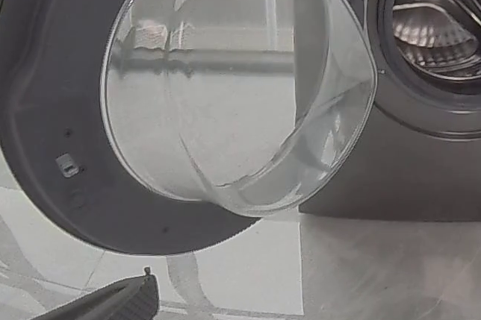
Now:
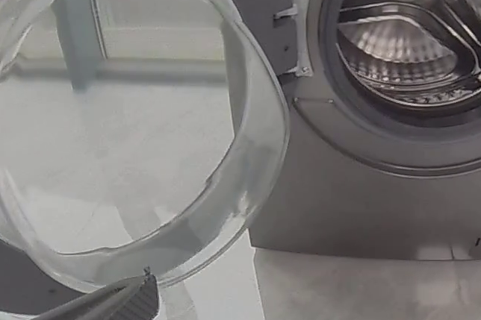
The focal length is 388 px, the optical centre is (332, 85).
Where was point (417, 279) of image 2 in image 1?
[451, 237]
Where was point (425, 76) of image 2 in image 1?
[451, 59]
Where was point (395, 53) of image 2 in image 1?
[424, 38]
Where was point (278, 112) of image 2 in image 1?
[369, 72]
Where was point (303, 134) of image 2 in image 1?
hidden
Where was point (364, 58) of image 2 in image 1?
[400, 42]
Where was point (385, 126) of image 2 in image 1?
[428, 94]
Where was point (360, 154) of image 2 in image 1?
[406, 120]
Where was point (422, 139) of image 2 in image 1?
[459, 106]
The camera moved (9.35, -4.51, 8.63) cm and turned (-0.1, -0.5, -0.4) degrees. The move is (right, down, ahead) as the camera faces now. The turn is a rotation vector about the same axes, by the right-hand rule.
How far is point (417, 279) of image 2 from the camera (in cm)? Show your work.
In image 1: (451, 237)
Lens distortion: too large to triangulate
Depth by eye ≈ 69.1 cm
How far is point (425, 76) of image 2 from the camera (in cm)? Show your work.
In image 1: (451, 59)
Lens distortion: small
Without the rotation = (451, 59) rotated by (0.1, 0.5, 0.4) degrees = (455, 59)
Parallax in x = 455 − 425 = 30 px
Pixels from centre = 455 − 332 = 123 px
Depth = (focal length × move right − pixels from centre × move ahead) / parallax = (388 × 9.35 − 123 × 8.63) / 30 = (3627.8 − 1061.49) / 30 = 2566.31 / 30 = 85.5 cm
